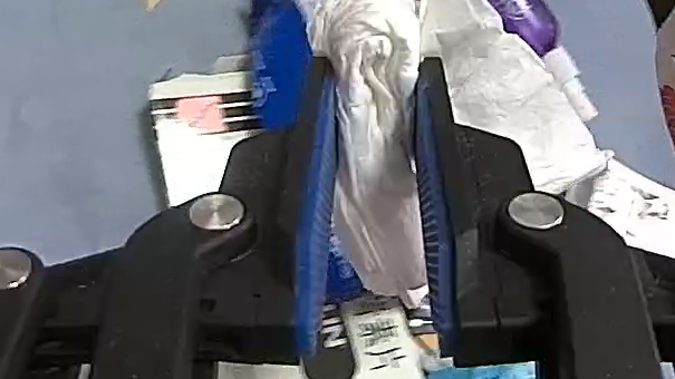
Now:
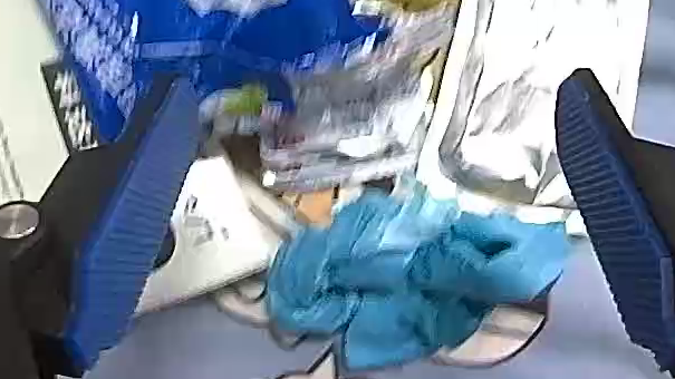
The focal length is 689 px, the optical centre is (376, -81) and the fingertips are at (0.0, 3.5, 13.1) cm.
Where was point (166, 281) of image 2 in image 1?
out of view
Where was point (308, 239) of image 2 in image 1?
[450, 372]
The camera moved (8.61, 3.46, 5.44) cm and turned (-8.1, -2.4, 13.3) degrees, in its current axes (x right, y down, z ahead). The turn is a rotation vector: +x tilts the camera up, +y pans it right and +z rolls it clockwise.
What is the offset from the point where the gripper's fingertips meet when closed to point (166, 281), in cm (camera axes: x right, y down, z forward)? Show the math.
Same point in image 1: out of view, so can't triangulate
Depth by eye: about 15.4 cm
Right of the camera: about -5.4 cm
Down from the camera: about 9.4 cm
From the fingertips = (right, down, depth) - fingertips = (-5.4, 9.4, 15.4) - (0.0, 3.5, 13.1) = (-5.4, 5.9, 2.3) cm
Between the fingers? no
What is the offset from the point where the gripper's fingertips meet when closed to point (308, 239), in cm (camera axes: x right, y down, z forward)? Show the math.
Same point in image 1: (450, 372)
Lens distortion: too large to triangulate
Depth by eye: about 16.0 cm
Right of the camera: about -1.7 cm
Down from the camera: about 8.1 cm
From the fingertips = (right, down, depth) - fingertips = (-1.7, 8.1, 16.0) - (0.0, 3.5, 13.1) = (-1.7, 4.6, 2.9) cm
Between the fingers? no
